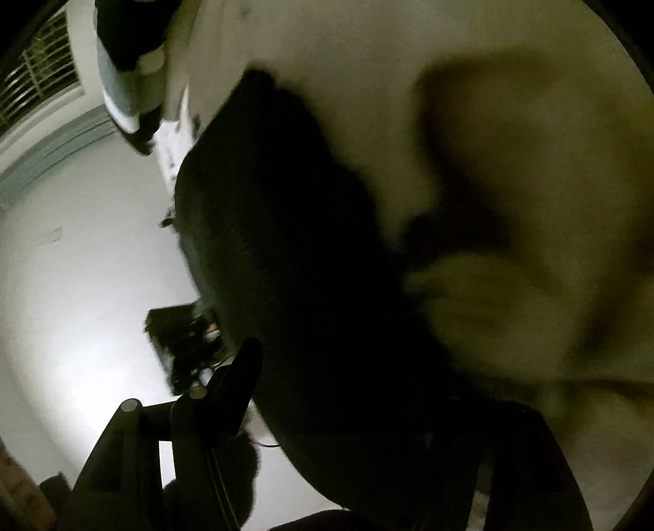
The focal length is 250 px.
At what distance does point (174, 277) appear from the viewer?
1.592 m

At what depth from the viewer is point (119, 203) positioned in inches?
52.49

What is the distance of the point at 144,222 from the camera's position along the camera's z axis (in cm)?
146.0

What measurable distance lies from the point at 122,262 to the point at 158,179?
0.685 meters

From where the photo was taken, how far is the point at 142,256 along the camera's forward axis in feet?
4.761

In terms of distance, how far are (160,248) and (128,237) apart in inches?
11.11

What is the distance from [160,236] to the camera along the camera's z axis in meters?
1.536

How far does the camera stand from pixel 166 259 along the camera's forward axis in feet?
5.116

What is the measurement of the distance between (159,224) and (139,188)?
358 mm

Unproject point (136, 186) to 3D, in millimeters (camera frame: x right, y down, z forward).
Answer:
(-1464, -684, 1404)

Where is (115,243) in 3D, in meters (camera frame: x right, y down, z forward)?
(-1.549, -0.233, 1.326)

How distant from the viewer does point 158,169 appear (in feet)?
4.901

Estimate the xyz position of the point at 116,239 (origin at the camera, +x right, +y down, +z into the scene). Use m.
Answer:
(-1.545, -0.263, 1.329)

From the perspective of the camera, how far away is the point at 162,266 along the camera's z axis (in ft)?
5.063

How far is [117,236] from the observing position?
4.371ft
